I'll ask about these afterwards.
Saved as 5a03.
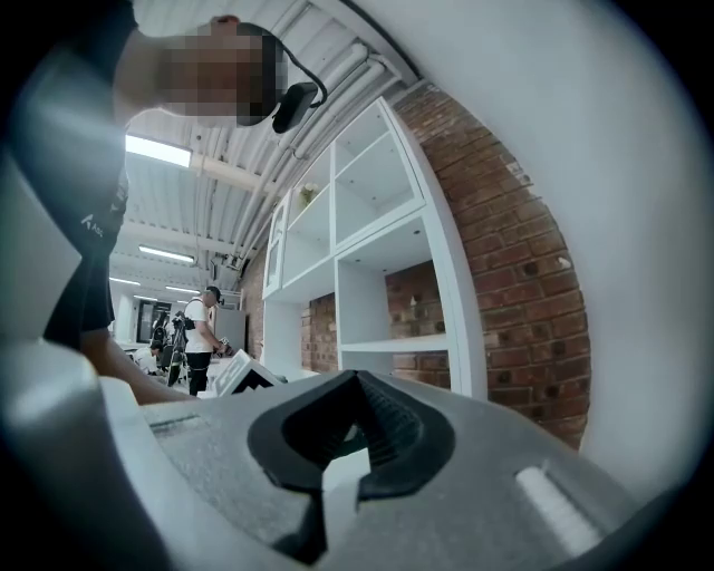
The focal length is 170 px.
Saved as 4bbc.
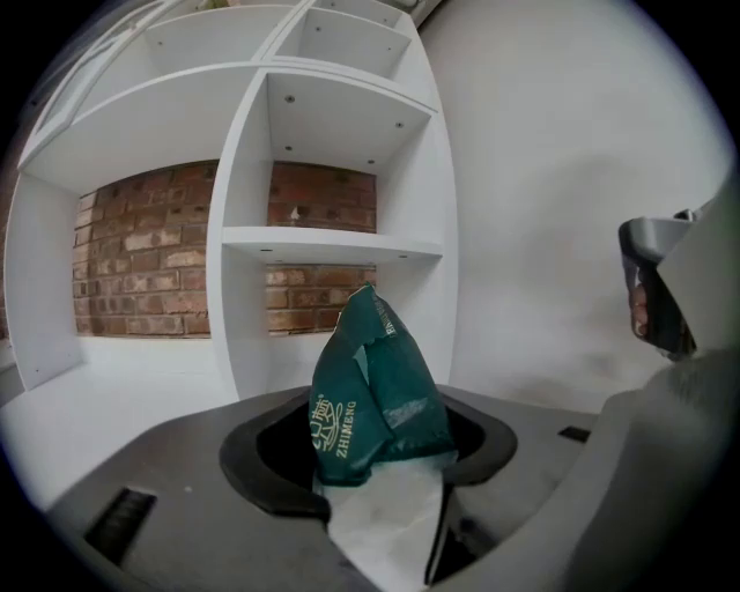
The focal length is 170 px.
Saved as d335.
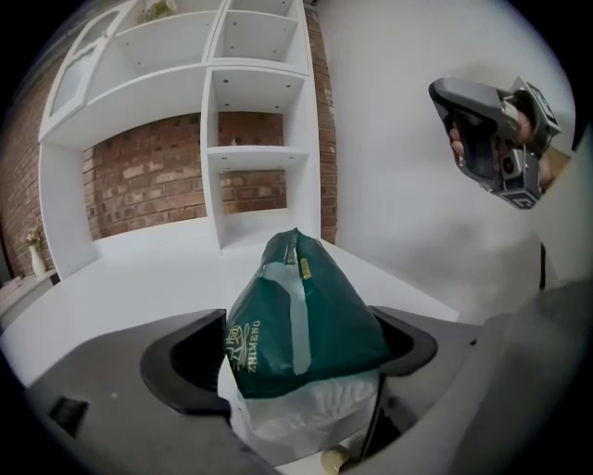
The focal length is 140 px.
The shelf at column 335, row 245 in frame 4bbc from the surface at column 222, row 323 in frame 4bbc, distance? 13.6 cm.
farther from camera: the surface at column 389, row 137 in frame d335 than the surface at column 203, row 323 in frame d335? Yep.
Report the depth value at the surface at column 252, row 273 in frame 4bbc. 24.2 cm.
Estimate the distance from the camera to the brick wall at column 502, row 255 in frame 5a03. 43.8 cm.
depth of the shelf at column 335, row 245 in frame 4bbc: 17.8 cm.
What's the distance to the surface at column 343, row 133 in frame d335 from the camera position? 64.6 cm.
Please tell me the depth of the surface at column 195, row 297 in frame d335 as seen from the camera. 20.8 cm.
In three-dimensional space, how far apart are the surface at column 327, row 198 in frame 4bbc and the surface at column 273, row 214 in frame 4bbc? 16.2 cm.
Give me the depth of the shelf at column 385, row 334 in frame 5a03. 56.6 cm.
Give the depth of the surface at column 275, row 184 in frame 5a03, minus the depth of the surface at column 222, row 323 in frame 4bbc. 146.8 cm.
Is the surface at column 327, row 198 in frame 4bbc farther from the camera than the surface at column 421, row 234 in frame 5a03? Yep.
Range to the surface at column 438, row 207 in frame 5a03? 32.0 cm.
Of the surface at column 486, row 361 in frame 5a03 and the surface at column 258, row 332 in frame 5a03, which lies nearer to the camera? The surface at column 486, row 361 in frame 5a03.
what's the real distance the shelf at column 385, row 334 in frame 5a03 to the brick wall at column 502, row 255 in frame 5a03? 47.0 cm.
